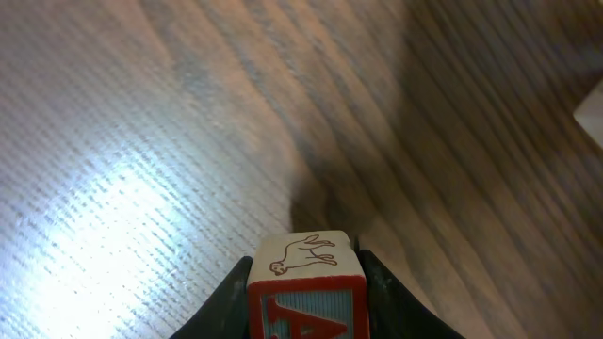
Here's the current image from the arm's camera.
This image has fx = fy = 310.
Operator: Check whether the distance from the camera to the spot at column 373, row 279 exceeds 17 cm.
Robot: No.
Operator: Which of the spot at column 178, row 195 or the spot at column 543, row 230 is the shorter distance from the camera?
Robot: The spot at column 178, row 195 is nearer the lens.
Operator: How far from the spot at column 178, row 195 is the spot at column 543, row 230?
Robot: It comes to 16.5 cm.
Operator: So how far away from us is the spot at column 522, row 73 in this picture?
Robot: Depth: 13.0 cm.
Operator: Find the distance between the spot at column 499, row 65 and the camera.
Robot: It's 12.8 cm away.
Operator: From this vantage point, how far off is the spot at column 455, row 315?
Robot: About 14.3 cm.
Operator: If you measured straight from the spot at column 373, row 279 to the spot at column 455, row 315 with a ruler, what would you get?
Robot: Around 9.8 cm, point to point.
